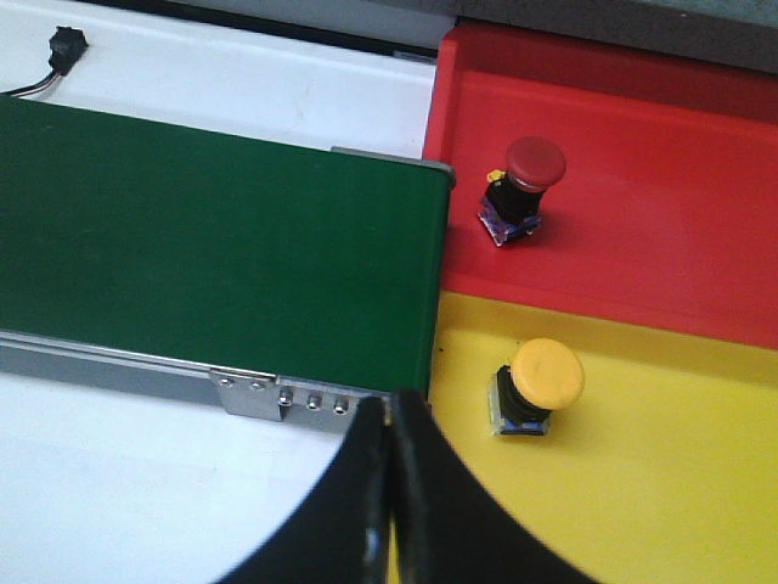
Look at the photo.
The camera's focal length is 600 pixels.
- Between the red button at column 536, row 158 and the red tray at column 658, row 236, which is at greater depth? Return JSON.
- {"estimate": "red tray"}
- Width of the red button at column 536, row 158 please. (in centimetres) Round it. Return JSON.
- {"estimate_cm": 4}
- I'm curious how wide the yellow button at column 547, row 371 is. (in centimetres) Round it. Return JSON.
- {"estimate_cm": 4}
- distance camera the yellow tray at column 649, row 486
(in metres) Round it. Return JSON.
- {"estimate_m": 0.36}
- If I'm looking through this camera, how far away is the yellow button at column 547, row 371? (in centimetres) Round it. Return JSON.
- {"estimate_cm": 31}
